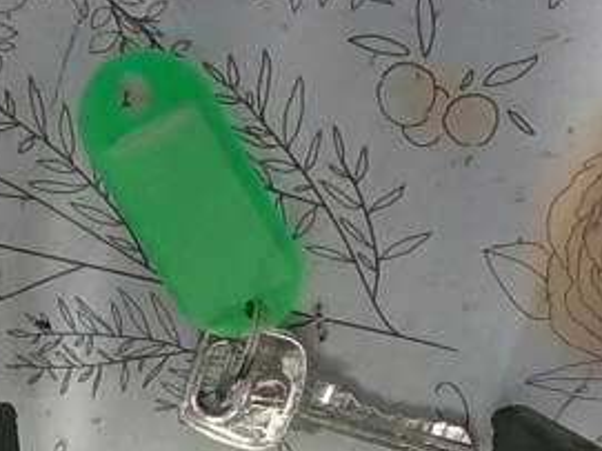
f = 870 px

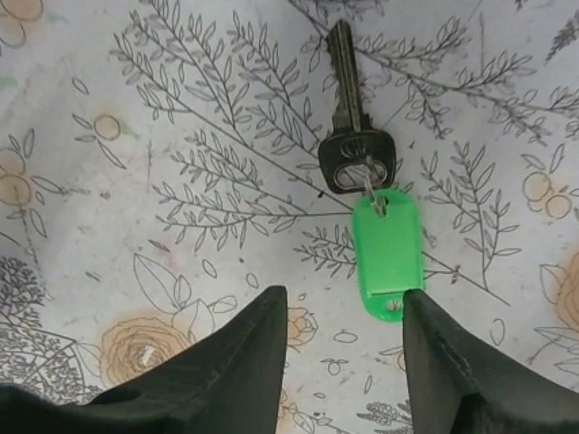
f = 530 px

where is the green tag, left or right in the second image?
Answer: Right
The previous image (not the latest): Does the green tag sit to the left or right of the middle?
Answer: Left
